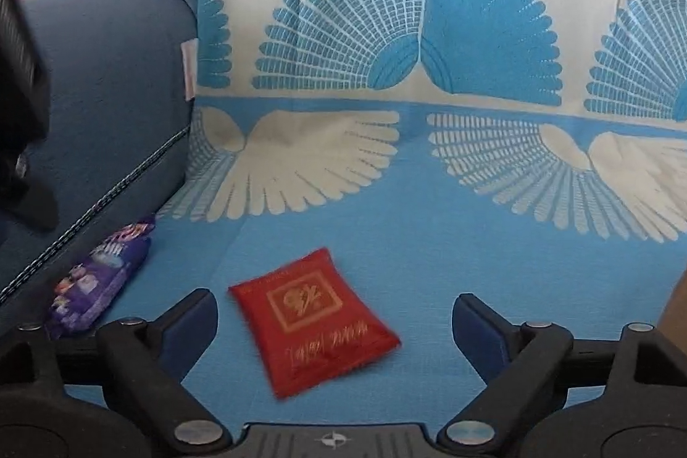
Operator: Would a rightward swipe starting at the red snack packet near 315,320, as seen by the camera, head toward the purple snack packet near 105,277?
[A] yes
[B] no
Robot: B
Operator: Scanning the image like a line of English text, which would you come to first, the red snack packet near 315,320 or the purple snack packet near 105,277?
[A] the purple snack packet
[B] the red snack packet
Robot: A
